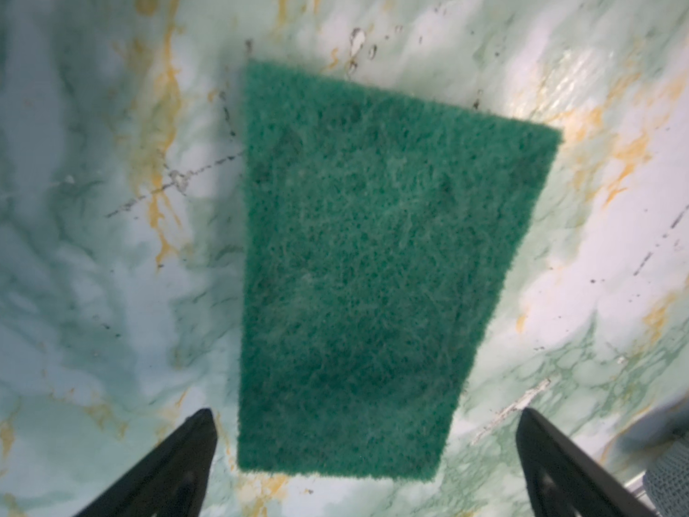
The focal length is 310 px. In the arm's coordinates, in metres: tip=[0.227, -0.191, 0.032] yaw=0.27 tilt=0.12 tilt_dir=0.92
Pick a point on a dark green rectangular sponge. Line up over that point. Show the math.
Dark green rectangular sponge: at (381, 268)
Spot straight below the gripper: (359, 405)
Offset right in the image ≈ 0.006 m
Offset up in the image ≈ 0.046 m
Image right, in the arm's axes = (cos(yaw), sin(yaw)) = (cos(0.27), sin(0.27)) = (0.964, 0.267)
Image up, in the arm's axes = (-sin(yaw), cos(yaw)) = (-0.267, 0.964)
Move = offset right * image right + offset up * image up = 0.006 * (0.964, 0.267) + 0.046 * (-0.267, 0.964) = (-0.006, 0.046) m
Target = tip + move = (0.227, -0.191) + (-0.006, 0.046) = (0.221, -0.145) m
Length of the move = sqrt((-0.006)^2 + 0.046^2) = 0.046 m
Lined up before moving (within 0.02 m)? 0.046 >= 0.02, so no
